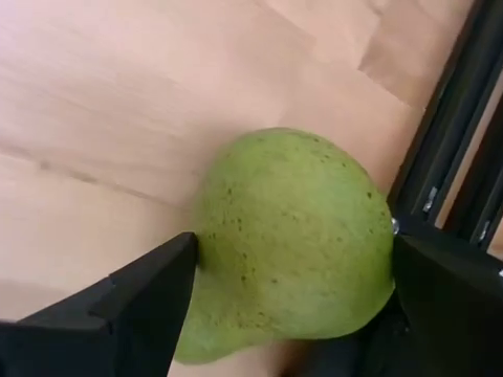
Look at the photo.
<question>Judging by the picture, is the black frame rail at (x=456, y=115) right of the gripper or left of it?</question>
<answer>Right</answer>
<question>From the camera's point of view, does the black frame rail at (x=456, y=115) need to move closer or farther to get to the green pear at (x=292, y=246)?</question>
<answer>Closer</answer>
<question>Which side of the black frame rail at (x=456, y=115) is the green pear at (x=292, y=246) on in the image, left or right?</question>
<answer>Left</answer>
